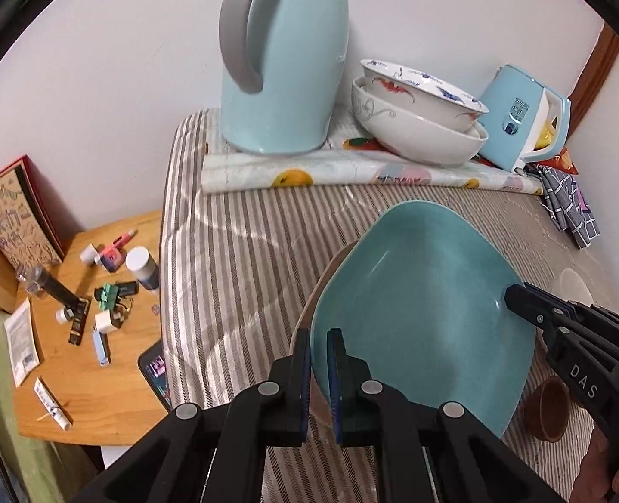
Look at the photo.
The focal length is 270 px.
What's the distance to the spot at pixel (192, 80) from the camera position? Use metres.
roughly 0.275 metres
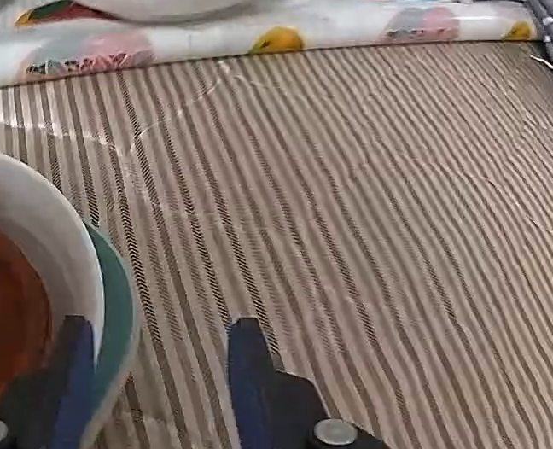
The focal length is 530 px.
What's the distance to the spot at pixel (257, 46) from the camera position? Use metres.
roughly 0.322 metres
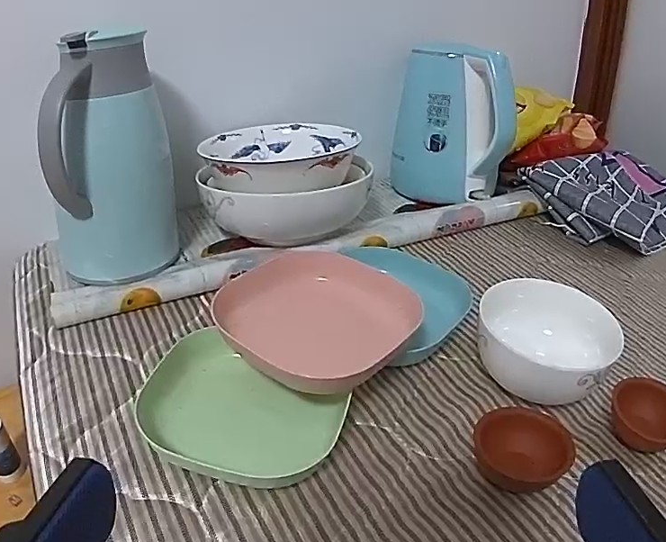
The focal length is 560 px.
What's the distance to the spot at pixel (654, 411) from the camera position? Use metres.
roughly 0.383 metres
